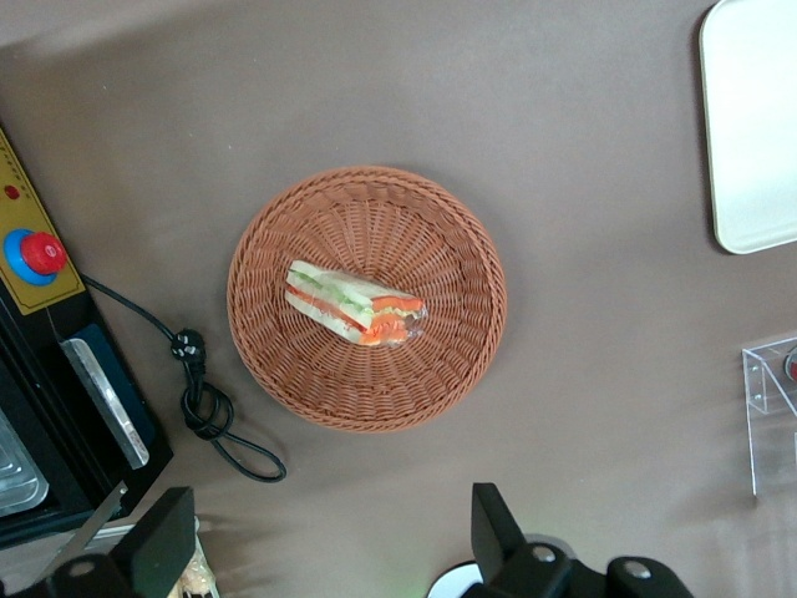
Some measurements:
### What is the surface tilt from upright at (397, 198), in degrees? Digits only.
31

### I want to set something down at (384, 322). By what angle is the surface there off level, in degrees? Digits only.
63

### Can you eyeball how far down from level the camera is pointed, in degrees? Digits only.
74

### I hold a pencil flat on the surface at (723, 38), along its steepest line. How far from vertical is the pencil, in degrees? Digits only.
89

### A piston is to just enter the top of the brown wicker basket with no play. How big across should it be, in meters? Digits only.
0.27

